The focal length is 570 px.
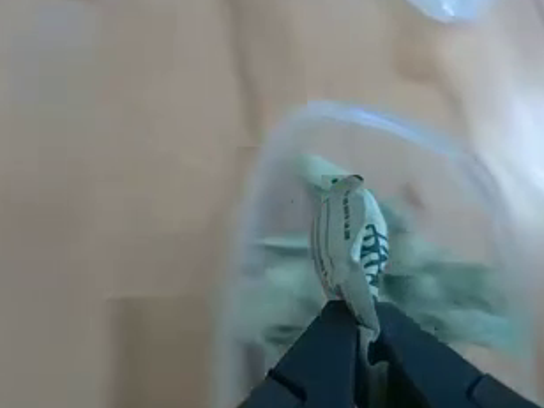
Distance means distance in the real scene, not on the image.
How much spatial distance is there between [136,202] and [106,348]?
0.054 metres

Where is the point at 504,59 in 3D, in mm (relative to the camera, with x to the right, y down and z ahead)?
(135, -84, 329)

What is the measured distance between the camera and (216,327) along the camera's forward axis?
19.6cm

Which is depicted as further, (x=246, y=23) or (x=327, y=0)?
(x=327, y=0)

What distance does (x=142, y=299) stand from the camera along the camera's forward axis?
19.2 centimetres

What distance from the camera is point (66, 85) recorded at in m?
0.223

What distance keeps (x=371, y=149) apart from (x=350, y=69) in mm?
62

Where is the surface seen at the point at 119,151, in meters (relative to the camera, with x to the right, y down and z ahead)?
(-0.055, -0.019, 0.217)

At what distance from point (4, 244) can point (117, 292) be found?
1.47 inches

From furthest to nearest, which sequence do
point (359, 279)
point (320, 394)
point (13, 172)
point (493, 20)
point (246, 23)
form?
1. point (493, 20)
2. point (246, 23)
3. point (13, 172)
4. point (359, 279)
5. point (320, 394)

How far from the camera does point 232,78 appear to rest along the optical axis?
0.252 meters

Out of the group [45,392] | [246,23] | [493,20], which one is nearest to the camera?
[45,392]

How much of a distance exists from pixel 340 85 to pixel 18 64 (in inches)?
5.29

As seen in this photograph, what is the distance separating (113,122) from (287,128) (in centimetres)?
7.0

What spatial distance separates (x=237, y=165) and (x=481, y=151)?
0.429 feet

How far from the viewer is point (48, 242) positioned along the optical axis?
0.192 metres

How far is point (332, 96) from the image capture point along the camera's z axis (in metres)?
0.267

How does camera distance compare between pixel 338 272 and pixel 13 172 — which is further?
pixel 13 172

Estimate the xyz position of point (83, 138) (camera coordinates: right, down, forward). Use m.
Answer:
(-0.067, -0.023, 0.215)

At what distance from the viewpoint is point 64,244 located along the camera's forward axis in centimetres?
19.3

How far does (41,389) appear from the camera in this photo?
170mm

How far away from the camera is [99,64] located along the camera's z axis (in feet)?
0.762

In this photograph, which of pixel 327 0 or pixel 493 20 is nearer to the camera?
pixel 327 0
